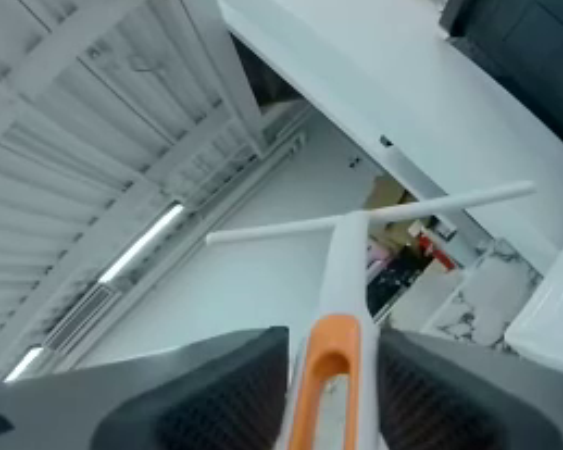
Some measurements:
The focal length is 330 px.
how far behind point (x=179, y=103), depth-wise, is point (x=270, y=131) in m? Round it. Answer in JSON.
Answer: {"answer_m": 1.1}
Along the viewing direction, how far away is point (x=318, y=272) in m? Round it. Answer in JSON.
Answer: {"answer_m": 3.7}
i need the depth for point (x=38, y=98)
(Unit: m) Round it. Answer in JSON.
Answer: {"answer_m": 1.6}
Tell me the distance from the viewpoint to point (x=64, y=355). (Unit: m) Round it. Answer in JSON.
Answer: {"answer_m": 3.7}
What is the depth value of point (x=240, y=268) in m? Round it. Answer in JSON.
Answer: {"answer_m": 3.9}
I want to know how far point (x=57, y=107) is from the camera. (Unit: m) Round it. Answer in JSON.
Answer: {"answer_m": 1.8}
